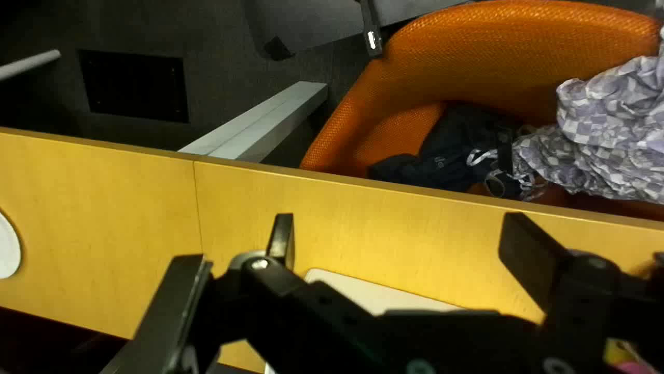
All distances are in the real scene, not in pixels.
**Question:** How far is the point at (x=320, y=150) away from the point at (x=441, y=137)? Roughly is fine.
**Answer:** Approx. 28 cm.

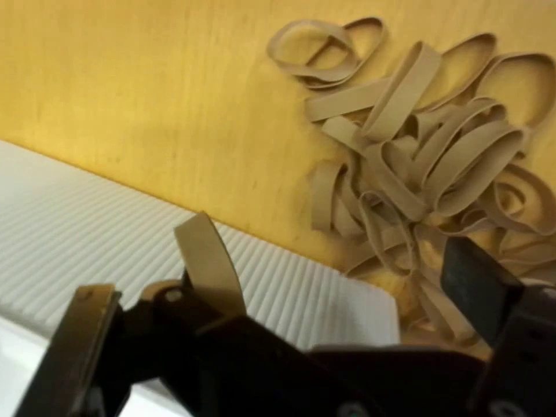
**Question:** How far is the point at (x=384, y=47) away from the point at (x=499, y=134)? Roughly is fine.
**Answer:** Approx. 8 cm.

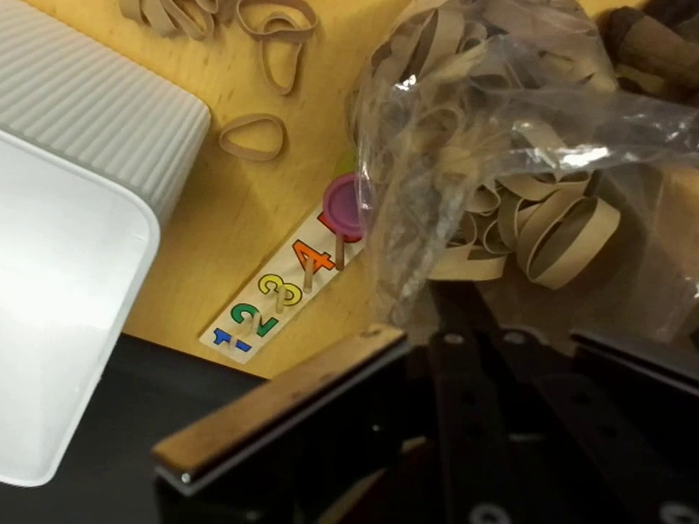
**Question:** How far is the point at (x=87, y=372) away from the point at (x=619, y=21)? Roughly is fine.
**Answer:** Approx. 41 cm.

